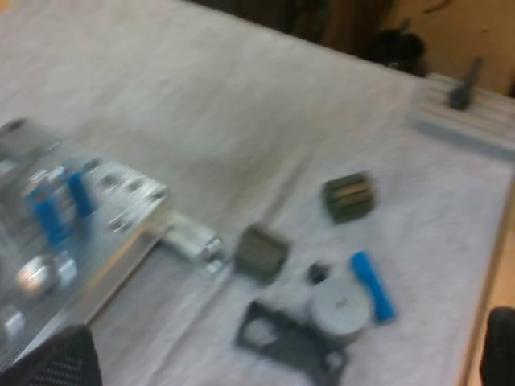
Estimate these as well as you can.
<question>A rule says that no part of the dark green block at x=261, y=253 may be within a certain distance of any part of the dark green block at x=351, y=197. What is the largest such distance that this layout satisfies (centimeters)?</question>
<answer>about 6.1 cm</answer>
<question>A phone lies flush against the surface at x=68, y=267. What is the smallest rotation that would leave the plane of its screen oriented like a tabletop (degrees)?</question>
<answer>about 4°</answer>
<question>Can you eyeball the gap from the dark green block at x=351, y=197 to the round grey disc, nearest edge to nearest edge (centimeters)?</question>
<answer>about 6.8 cm</answer>
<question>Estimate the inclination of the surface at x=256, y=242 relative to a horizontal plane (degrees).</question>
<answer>about 4°</answer>
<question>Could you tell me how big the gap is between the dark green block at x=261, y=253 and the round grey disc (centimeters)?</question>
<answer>about 3.2 cm</answer>
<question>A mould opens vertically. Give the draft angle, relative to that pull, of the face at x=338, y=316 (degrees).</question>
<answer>about 86°</answer>
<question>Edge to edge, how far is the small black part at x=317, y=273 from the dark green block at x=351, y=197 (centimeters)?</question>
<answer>about 4.7 cm</answer>
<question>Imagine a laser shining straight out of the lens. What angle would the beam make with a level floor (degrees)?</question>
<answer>about 52°</answer>
